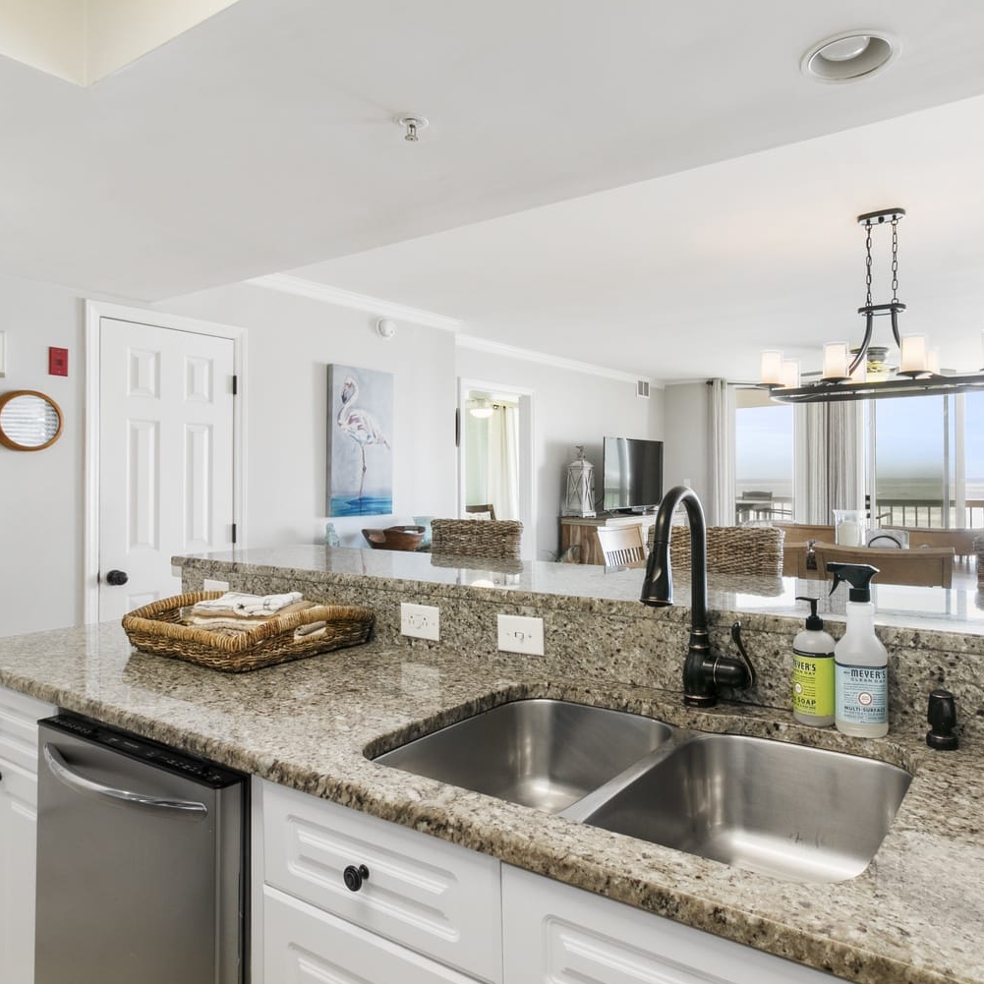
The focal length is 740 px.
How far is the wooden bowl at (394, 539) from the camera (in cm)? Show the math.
Edge pixels: (363, 535), (425, 535)
Real size ≈ 36.7 cm
Size in pixels = 425 - 363 = 62 px
Depth = focal length · real size / size in pixels = 740 · 36.7 / 62 = 438.0 cm
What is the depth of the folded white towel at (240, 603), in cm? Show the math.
Edge pixels: (193, 605), (293, 605)
Real size ≈ 24.3 cm
Size in pixels = 293 - 193 = 100 px
Depth = focal length · real size / size in pixels = 740 · 24.3 / 100 = 179.8 cm
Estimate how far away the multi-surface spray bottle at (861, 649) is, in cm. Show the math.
Edge pixels: (855, 564), (864, 738)
Real size ≈ 26.6 cm
Size in pixels = √((864 - 855)² + (738 - 564)²) = 174 px
Depth = focal length · real size / size in pixels = 740 · 26.6 / 174 = 113.1 cm
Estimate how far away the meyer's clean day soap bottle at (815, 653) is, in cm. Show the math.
Edge pixels: (814, 596), (812, 726)
Real size ≈ 20.8 cm
Size in pixels = √((814 - 812)² + (726 - 596)²) = 130 px
Depth = focal length · real size / size in pixels = 740 · 20.8 / 130 = 118.4 cm
